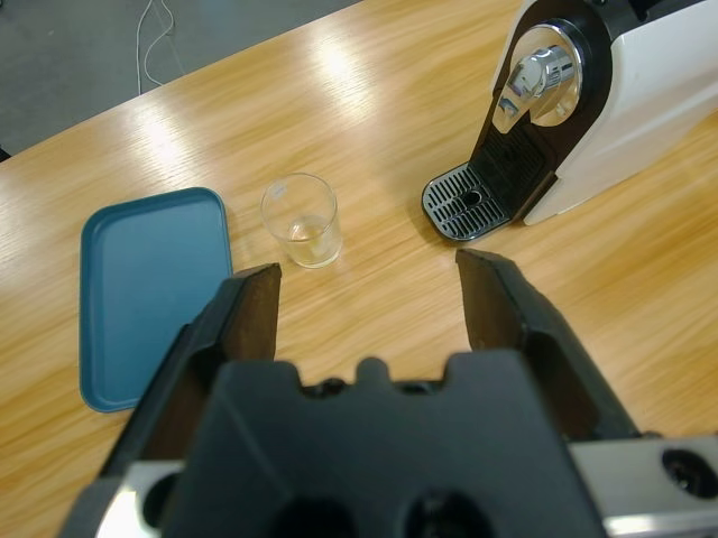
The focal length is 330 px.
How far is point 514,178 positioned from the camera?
0.32 meters

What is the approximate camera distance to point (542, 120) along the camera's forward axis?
0.24 metres

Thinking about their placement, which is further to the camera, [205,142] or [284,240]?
[205,142]

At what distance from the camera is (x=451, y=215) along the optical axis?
1.200 feet

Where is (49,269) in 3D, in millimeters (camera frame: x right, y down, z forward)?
(-381, -25, 394)

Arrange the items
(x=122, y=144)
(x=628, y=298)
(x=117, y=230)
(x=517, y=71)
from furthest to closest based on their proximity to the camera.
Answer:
(x=122, y=144)
(x=117, y=230)
(x=628, y=298)
(x=517, y=71)

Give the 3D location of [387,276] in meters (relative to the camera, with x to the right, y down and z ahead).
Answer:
(0.024, -0.016, 0.375)

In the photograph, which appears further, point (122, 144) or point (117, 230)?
point (122, 144)

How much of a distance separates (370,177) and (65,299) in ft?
1.27

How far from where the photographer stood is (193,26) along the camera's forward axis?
1.54 meters

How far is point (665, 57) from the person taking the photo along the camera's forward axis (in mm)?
184

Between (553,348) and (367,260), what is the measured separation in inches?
12.37

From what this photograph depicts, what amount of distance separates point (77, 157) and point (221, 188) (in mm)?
211

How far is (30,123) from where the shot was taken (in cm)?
144.0

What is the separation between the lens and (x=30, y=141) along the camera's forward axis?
1407 millimetres

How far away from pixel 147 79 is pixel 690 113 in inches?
75.05

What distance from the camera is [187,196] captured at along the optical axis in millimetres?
409

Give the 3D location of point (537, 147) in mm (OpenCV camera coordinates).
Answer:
(141, -118, 273)

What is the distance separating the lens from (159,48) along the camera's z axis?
59.60 inches

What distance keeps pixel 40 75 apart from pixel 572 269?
7.718 feet

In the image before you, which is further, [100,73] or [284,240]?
[100,73]

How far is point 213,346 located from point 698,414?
0.45 meters

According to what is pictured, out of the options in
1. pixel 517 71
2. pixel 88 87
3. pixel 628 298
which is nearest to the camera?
pixel 517 71
